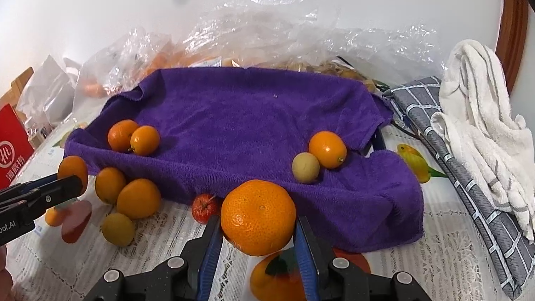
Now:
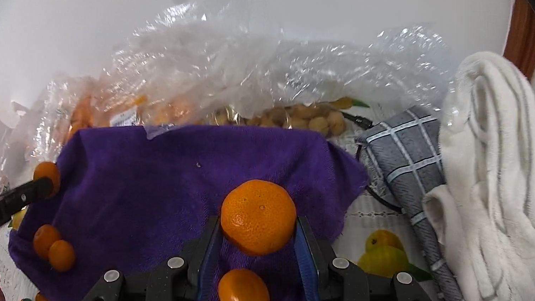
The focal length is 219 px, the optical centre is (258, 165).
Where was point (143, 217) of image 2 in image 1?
[232, 120]
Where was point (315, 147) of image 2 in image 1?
[359, 89]
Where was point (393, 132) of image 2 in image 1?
[408, 88]
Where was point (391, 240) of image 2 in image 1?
[414, 151]
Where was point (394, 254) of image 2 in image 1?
[417, 159]
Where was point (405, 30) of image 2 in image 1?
[413, 27]
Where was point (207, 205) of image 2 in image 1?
[286, 114]
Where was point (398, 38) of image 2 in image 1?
[408, 31]
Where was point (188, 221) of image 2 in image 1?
[272, 121]
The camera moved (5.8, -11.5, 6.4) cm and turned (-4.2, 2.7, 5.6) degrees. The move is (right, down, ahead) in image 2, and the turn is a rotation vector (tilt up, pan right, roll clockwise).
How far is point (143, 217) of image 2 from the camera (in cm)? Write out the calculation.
Same point in image 1: (232, 120)
Lens distortion: too large to triangulate
Estimated depth ~ 17.9 cm
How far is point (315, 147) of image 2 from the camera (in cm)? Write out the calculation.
Same point in image 1: (359, 89)
Lens distortion: too large to triangulate
Estimated depth ~ 18.2 cm
